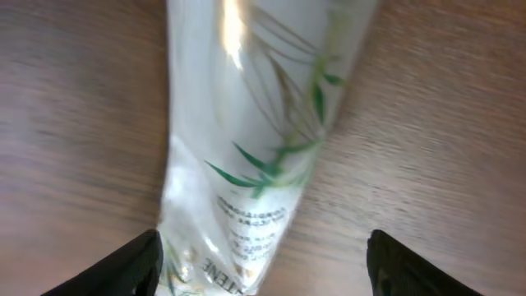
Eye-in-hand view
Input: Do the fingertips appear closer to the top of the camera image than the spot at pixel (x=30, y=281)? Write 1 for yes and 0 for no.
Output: 1
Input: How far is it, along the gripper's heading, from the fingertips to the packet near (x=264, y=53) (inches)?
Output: 0.9
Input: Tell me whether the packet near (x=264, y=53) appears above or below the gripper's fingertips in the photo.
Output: above
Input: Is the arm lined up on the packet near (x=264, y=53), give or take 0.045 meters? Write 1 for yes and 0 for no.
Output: 0
